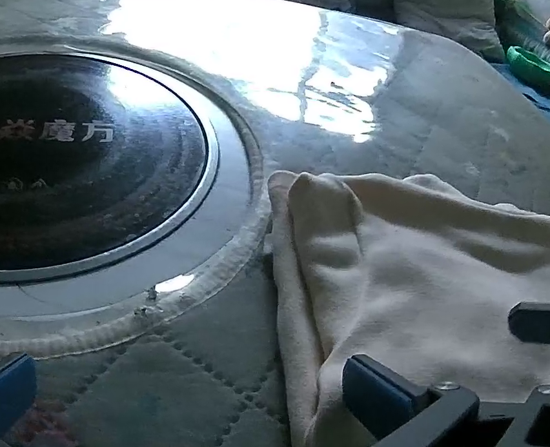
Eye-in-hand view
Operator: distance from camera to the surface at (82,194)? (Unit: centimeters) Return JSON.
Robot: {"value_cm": 24.3}
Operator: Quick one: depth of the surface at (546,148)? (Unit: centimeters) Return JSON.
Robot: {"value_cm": 49.9}
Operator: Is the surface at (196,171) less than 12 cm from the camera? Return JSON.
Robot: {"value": false}
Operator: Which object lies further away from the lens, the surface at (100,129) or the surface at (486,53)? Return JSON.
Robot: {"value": "surface at (486,53)"}
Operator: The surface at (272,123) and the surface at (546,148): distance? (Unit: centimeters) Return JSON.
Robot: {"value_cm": 36.3}
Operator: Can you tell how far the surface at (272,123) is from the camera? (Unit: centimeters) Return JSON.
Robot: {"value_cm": 34.4}
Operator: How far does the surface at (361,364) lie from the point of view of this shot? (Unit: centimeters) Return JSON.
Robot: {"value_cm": 13.3}
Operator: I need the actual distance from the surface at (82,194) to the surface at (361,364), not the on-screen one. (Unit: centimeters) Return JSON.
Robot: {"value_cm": 17.9}
